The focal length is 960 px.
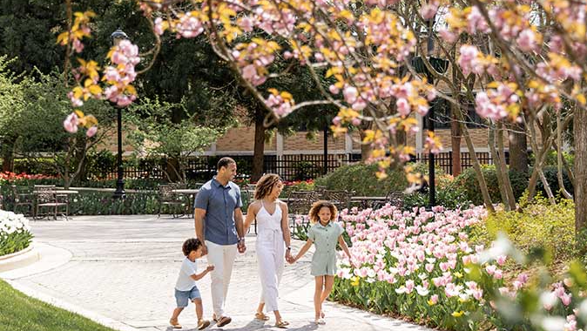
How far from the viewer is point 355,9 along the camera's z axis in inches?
496

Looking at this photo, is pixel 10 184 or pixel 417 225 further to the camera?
pixel 10 184

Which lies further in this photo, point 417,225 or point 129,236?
point 129,236

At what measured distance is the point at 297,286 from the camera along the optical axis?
1367cm

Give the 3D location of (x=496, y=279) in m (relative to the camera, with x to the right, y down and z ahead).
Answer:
(2.01, 1.13, 9.50)

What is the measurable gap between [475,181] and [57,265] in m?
11.6

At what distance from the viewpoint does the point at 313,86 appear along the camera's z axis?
37.0 meters

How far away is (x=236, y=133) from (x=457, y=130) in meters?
37.4

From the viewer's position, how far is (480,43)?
12091mm

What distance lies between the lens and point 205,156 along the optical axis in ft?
180

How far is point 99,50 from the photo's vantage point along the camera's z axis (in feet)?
129

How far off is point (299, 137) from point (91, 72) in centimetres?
5244

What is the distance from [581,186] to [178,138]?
25.9 metres

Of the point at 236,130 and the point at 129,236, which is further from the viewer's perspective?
the point at 236,130

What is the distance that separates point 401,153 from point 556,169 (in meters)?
22.5

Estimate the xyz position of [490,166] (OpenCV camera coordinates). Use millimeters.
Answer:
(5294, 37, 25682)

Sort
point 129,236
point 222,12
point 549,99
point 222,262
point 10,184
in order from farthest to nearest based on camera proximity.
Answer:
point 10,184 → point 129,236 → point 222,262 → point 222,12 → point 549,99

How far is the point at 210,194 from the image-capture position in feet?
33.4

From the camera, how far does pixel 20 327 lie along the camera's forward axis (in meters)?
8.88

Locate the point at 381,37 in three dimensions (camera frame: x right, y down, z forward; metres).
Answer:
(0.45, -0.65, 4.84)

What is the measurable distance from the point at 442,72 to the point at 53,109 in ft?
70.9

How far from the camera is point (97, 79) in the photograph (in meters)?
4.70

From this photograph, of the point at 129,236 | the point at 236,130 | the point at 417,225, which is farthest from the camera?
the point at 236,130
